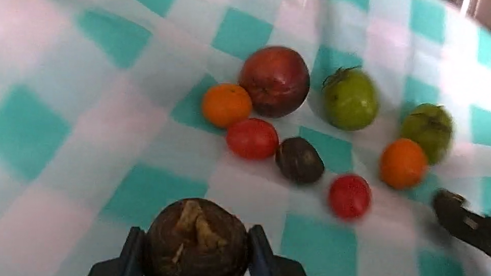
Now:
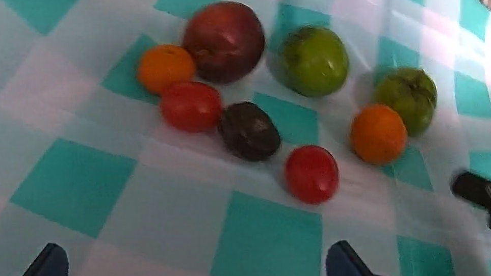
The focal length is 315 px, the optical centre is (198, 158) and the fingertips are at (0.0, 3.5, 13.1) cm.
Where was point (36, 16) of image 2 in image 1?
[108, 48]
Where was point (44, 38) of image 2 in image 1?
[116, 69]
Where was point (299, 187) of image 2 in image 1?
[339, 208]
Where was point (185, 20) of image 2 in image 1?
[241, 60]
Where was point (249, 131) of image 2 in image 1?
[300, 161]
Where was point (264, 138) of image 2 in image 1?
[312, 168]
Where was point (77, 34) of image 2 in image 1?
[146, 67]
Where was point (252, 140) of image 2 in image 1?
[302, 169]
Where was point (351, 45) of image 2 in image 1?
[381, 84]
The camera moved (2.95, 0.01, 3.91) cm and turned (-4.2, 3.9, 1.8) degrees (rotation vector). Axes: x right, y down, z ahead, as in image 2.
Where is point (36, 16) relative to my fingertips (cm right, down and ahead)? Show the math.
Match in image 1: (108, 48)
Lens distortion: too large to triangulate
Depth ≈ 18.3 cm
Right of the camera ≈ -11.4 cm
Down from the camera ≈ -10.0 cm
From the fingertips = (right, down, depth) - fingertips = (-11.4, -10.0, 18.3) - (0.0, 3.5, 13.1) = (-11.4, -13.5, 5.2) cm
Would the fingertips close on that exact spot? no
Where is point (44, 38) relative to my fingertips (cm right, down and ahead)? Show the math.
Match in image 1: (116, 69)
Lens distortion: too large to triangulate
Depth ≈ 19.2 cm
Right of the camera ≈ -11.0 cm
Down from the camera ≈ -8.5 cm
From the fingertips = (right, down, depth) - fingertips = (-11.0, -8.5, 19.2) - (0.0, 3.5, 13.1) = (-11.0, -12.0, 6.1) cm
Would the fingertips close on that exact spot? no
